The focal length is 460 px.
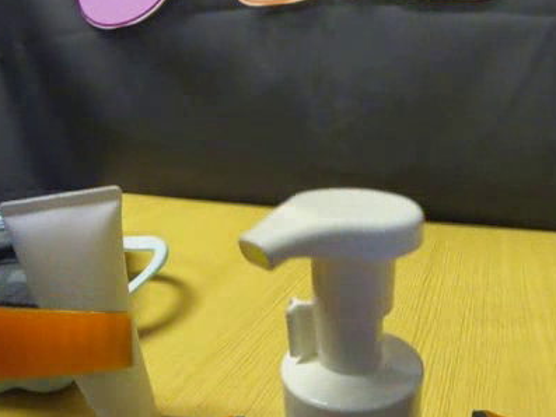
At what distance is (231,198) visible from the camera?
28.62 inches

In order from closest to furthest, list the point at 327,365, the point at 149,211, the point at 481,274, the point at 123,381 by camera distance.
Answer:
1. the point at 327,365
2. the point at 123,381
3. the point at 481,274
4. the point at 149,211

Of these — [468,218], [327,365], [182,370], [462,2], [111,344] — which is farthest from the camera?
[468,218]

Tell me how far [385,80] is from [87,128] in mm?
568

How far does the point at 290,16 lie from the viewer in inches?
22.98

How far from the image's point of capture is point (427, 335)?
340mm

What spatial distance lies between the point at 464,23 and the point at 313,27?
0.207 metres

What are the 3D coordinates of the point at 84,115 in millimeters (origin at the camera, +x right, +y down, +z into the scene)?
(-381, -204, 793)

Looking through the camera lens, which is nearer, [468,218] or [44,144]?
[468,218]

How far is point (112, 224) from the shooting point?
8.60 inches

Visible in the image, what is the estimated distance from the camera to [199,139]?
71.0 centimetres

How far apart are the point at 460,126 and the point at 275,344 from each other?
15.68 inches

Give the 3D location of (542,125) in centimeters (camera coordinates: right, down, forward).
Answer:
(33.8, -13.0, 49.5)

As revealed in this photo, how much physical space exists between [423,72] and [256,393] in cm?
48.0

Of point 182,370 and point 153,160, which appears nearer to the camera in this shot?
point 182,370

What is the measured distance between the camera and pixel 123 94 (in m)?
0.740

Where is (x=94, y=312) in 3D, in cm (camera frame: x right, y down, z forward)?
(-9.2, 5.5, 20.0)

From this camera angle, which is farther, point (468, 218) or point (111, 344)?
point (468, 218)

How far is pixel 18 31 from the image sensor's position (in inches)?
31.52

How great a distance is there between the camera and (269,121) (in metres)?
0.650

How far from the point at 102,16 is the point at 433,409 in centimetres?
81.8

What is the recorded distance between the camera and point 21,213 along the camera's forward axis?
0.624 ft

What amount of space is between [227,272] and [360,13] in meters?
0.419
